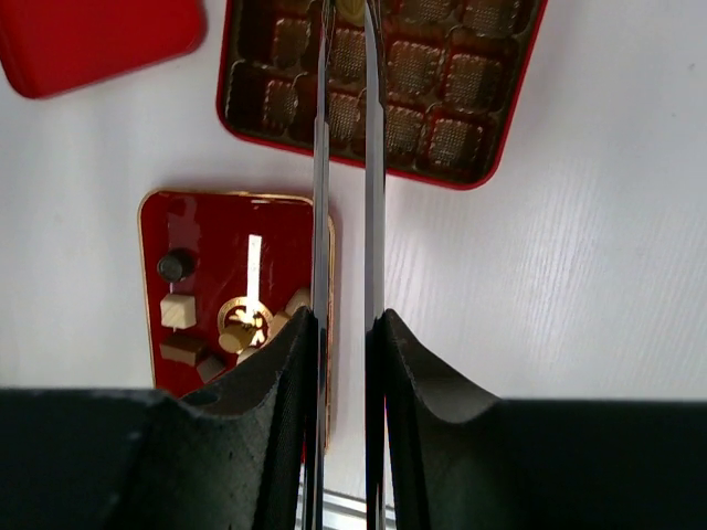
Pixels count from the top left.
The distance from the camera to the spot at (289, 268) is 13.9in.
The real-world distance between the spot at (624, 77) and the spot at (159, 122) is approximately 13.3in.
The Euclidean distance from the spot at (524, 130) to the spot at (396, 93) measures 3.6in.
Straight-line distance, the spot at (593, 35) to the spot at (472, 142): 3.8in.
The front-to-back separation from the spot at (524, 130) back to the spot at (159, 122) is 2.0in.
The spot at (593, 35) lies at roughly 10.7in from the camera.
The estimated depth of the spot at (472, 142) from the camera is 11.7in.
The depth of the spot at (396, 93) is 11.8in.
